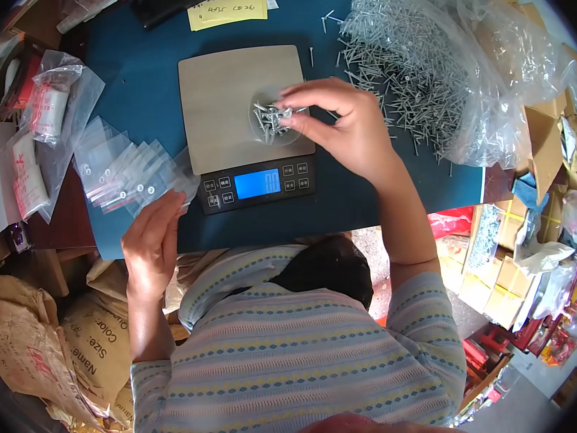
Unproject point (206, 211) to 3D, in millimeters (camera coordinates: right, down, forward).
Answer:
(-113, -7, 291)

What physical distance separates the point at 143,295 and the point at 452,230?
870mm

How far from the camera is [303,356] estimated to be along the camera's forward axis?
0.632 feet

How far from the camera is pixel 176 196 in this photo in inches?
8.54

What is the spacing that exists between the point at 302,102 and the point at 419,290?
0.264 metres

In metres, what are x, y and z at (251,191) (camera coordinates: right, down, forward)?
(-0.049, -0.034, 0.294)

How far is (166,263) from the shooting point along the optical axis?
21.0 cm

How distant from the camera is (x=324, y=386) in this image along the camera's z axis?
163 millimetres

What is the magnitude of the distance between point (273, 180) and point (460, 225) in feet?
2.459

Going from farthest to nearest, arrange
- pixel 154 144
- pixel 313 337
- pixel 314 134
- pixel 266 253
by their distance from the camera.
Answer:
pixel 266 253
pixel 154 144
pixel 313 337
pixel 314 134

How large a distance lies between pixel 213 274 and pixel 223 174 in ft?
0.507

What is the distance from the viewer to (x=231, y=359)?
0.184 metres

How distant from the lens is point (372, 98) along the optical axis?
0.532ft

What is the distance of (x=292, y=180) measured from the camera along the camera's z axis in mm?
303

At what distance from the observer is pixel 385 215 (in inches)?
10.53

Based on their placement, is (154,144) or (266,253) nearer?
(154,144)

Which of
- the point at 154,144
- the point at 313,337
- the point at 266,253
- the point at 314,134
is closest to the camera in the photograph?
the point at 314,134

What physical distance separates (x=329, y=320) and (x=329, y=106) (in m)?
0.220

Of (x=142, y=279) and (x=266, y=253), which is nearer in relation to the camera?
(x=142, y=279)

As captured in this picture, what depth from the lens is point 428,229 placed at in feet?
0.850

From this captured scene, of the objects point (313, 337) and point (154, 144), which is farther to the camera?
point (154, 144)

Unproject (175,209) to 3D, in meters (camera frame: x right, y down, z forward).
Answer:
(-0.117, -0.007, 0.209)

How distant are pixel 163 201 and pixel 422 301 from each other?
1.090 feet
